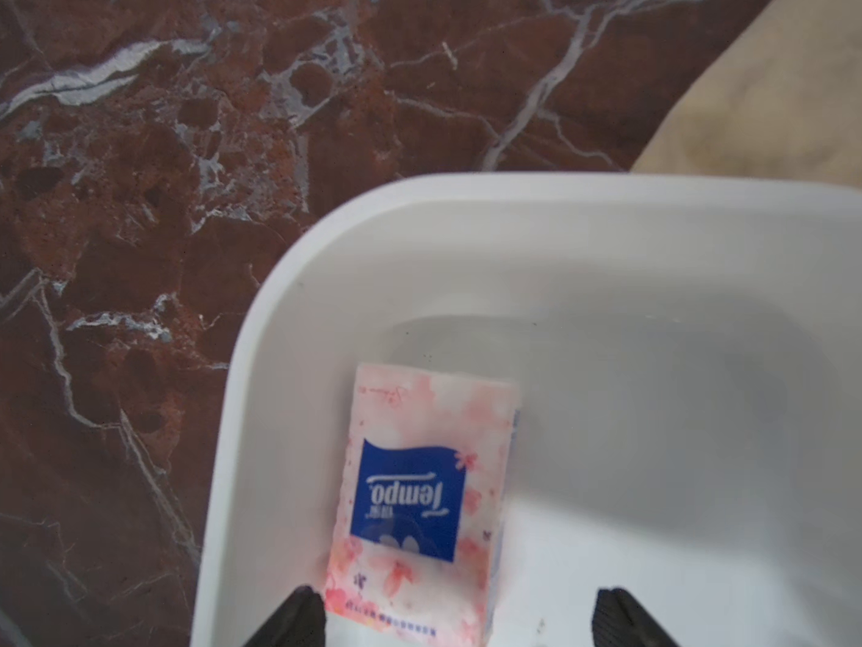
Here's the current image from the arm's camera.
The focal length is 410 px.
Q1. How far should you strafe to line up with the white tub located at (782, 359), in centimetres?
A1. right by 9.9

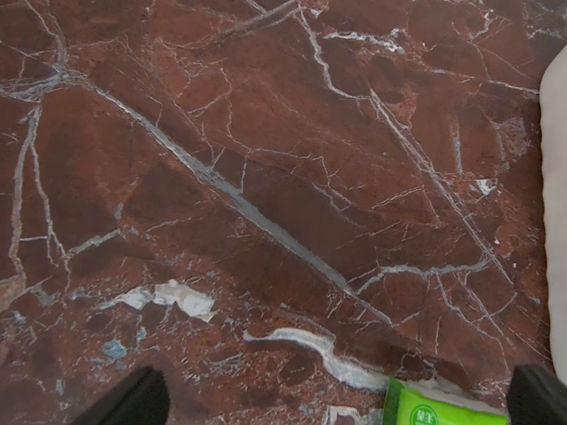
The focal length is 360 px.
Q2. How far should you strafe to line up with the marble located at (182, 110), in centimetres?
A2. left by 9.1

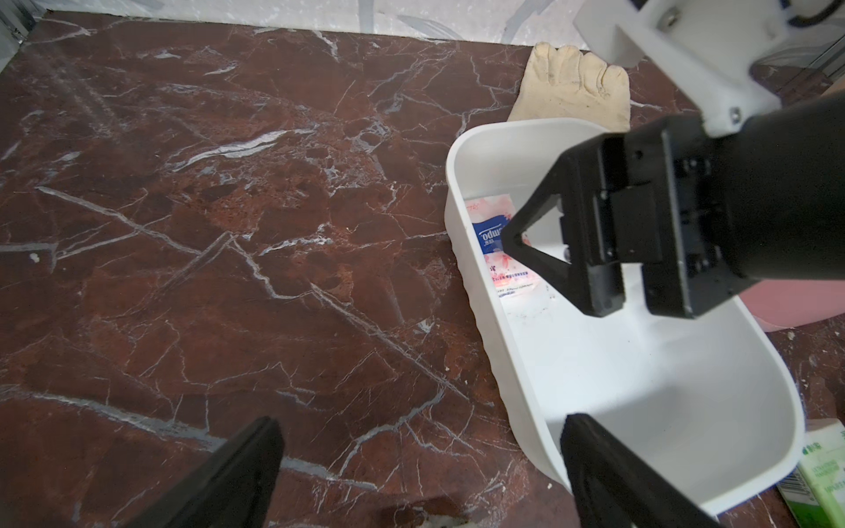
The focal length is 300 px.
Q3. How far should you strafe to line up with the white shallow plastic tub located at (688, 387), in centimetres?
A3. right by 19.5

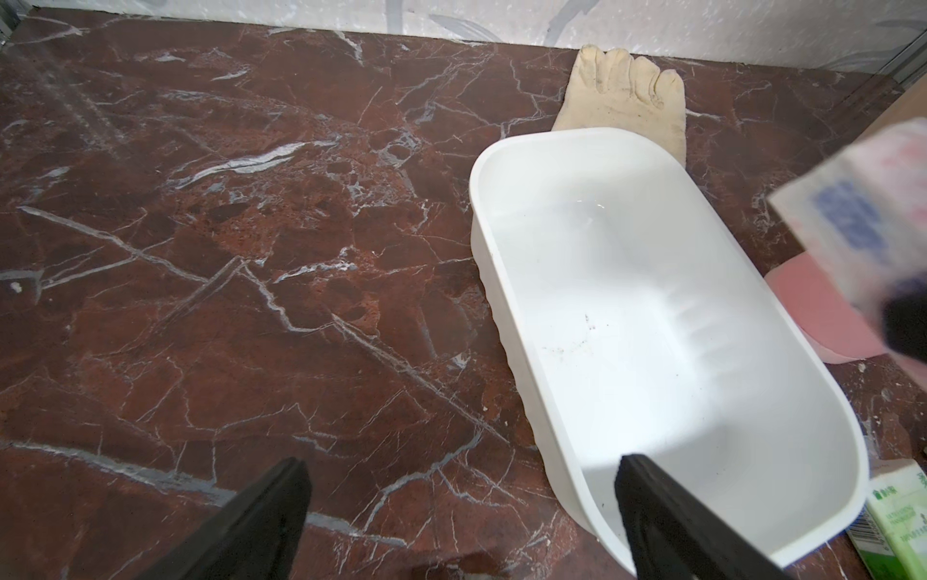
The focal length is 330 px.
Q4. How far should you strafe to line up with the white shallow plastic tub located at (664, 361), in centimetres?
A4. right by 14.7

